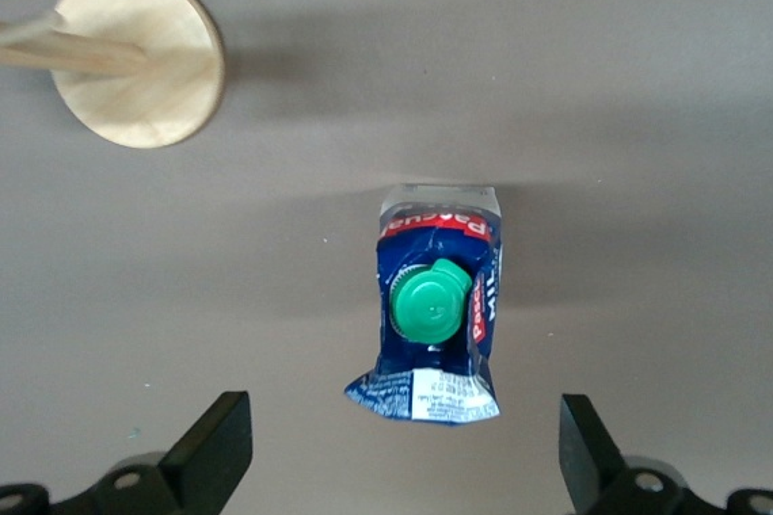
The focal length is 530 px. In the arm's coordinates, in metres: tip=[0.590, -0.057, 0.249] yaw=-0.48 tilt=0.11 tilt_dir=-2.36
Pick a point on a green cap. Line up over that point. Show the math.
Green cap: at (429, 296)
Going straight down, the gripper lands at: (417, 351)
Gap right in the picture ≈ 0.005 m
Gap up in the picture ≈ 0.024 m
Picture right, in the arm's axes = (cos(yaw), sin(yaw)) = (cos(-0.48), sin(-0.48)) = (0.887, -0.462)
Picture up, in the arm's axes = (-sin(yaw), cos(yaw)) = (0.462, 0.887)
Move = gap right · picture right + gap up · picture up = 0.005 · (0.887, -0.462) + 0.024 · (0.462, 0.887) = (0.016, 0.019) m
New position = tip + move = (0.590, -0.057) + (0.016, 0.019) = (0.606, -0.038) m
Distance to move = √(0.016² + 0.019²) = 0.025 m
Already lined up (within 0.02 m)? 0.025 ≥ 0.02, so no
